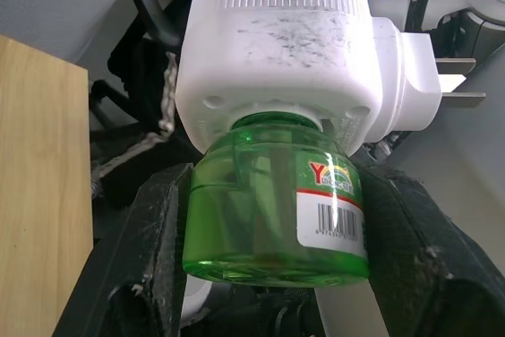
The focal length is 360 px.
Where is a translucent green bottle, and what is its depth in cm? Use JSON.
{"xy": [276, 212], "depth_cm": 6.9}
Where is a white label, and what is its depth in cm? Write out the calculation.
Location: (329, 221)
Edge pixels: (327, 248), (336, 198)
Apparent size = √((336 - 327)² + (248 - 198)²) = 51 px
Actual size ≈ 1.0 cm
Distance from the camera = focal length · actual size / apparent size = 360 · 1.0 / 51 = 7.1 cm
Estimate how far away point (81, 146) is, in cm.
37.5
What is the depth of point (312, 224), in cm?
6.9
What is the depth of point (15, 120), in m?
0.34
